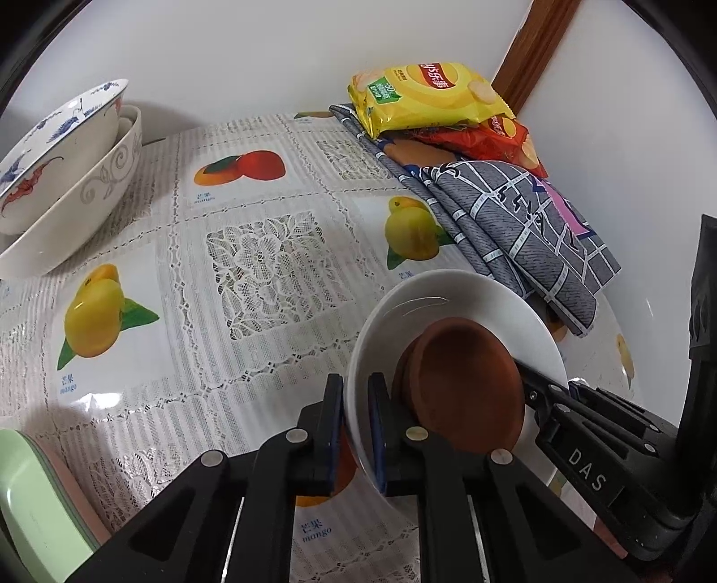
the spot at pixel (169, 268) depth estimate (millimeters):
149
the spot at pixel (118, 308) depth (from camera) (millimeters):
127
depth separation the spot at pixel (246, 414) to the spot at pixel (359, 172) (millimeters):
112
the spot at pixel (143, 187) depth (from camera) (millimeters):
176
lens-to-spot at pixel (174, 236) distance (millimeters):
160
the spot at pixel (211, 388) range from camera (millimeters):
130
